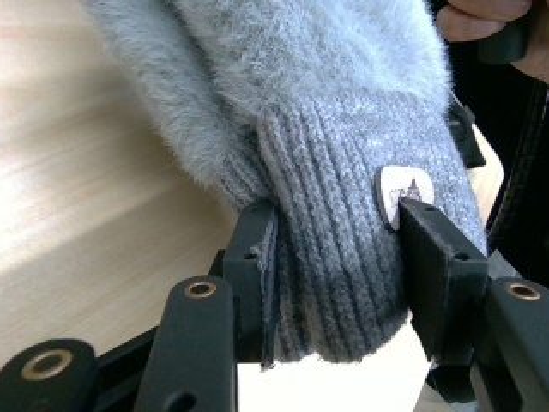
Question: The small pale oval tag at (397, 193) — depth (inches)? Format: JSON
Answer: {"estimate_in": 3.7}

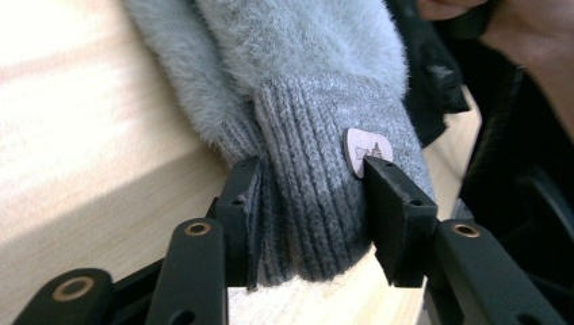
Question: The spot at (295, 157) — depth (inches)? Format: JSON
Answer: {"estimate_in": 3.6}

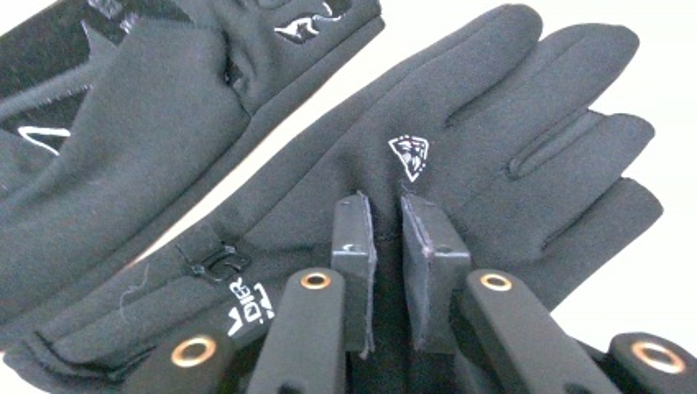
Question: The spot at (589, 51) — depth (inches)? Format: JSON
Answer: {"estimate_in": 4.8}

